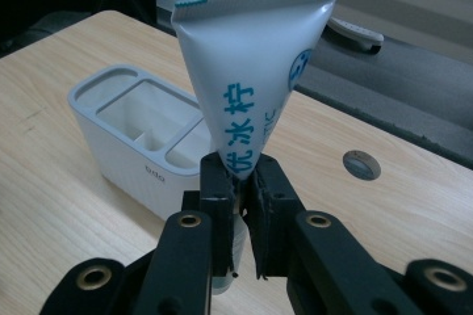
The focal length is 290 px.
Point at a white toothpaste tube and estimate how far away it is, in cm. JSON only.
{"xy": [248, 38], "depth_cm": 6.2}
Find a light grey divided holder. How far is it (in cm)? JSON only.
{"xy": [138, 117], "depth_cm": 30.7}
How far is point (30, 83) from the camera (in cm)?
42.4
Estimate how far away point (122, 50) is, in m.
0.49
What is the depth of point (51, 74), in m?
0.44
